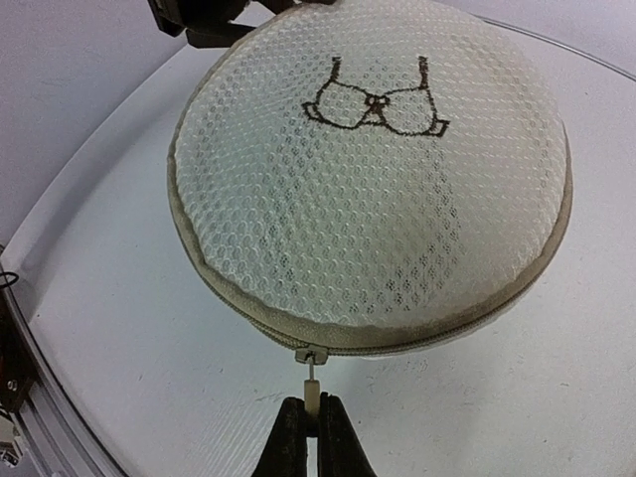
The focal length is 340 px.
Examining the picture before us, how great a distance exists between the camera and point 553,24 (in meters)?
0.365

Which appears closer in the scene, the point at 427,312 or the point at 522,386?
the point at 427,312

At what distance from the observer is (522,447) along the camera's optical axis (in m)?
0.174

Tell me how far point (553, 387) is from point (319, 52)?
0.259 meters

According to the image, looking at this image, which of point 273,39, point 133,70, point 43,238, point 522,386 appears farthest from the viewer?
point 133,70

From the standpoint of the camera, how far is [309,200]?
107mm

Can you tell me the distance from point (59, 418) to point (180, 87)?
461 mm

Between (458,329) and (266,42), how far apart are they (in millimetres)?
136

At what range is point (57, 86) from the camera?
38.6 centimetres

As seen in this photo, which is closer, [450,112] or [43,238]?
[450,112]

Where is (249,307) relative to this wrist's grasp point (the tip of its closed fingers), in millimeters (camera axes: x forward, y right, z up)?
(2, -18, 31)

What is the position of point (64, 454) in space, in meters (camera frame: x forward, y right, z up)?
(0.220, -0.236, -0.205)

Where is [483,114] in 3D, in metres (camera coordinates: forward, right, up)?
(0.106, 0.062, 0.045)

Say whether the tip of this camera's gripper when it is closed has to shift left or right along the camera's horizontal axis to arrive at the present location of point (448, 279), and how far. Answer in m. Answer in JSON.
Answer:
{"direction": "right", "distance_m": 0.037}

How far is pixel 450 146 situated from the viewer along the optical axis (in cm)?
10.5

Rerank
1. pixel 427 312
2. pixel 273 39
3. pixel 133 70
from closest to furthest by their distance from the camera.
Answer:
pixel 427 312 < pixel 273 39 < pixel 133 70

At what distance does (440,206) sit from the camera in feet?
0.321

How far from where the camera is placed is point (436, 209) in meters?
0.098

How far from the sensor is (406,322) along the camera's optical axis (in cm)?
8.6

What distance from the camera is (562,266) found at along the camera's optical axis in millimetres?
225

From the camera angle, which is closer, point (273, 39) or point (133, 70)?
point (273, 39)

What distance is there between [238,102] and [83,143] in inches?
19.85

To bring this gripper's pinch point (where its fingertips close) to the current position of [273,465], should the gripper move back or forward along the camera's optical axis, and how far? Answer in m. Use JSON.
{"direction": "back", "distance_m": 0.034}

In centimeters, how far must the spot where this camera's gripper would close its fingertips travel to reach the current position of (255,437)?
16.1

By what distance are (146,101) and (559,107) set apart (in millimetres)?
570

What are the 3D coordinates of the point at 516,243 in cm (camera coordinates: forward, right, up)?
(8.7, 5.9, -0.1)
